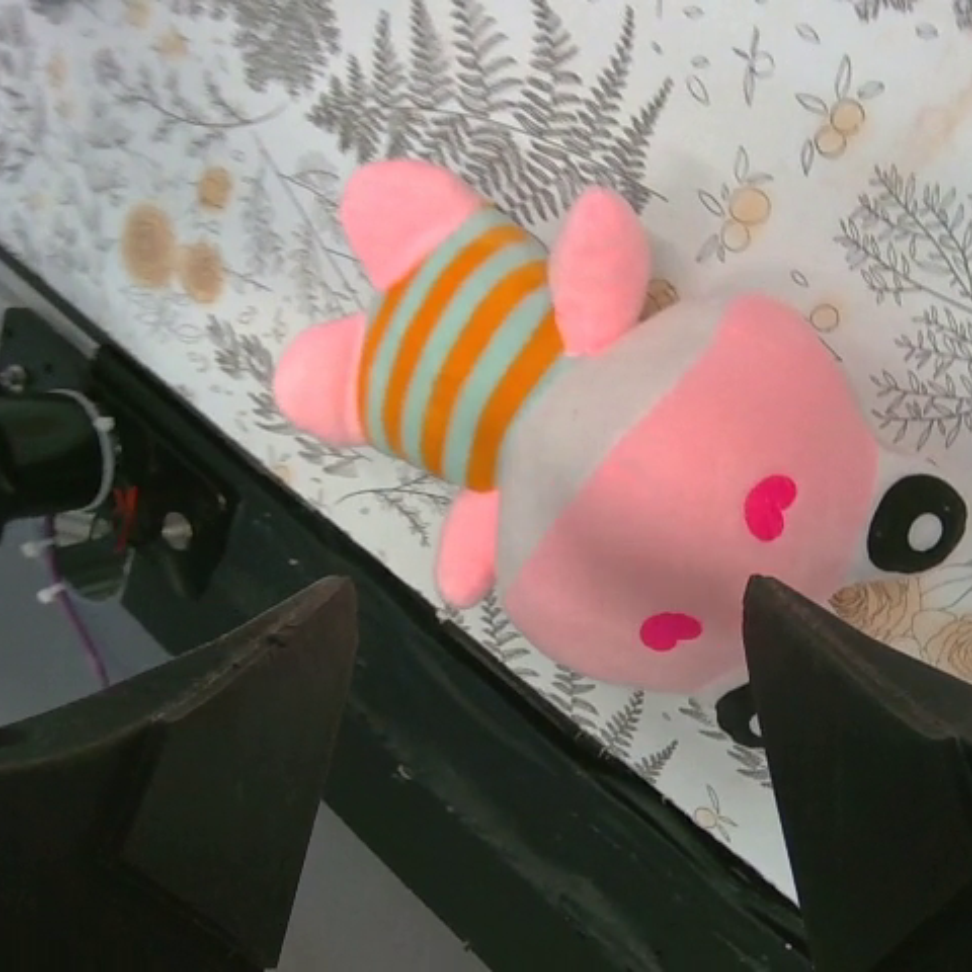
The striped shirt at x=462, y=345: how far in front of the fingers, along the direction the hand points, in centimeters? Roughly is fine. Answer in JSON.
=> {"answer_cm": 10}
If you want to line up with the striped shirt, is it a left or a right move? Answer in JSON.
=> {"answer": "left"}
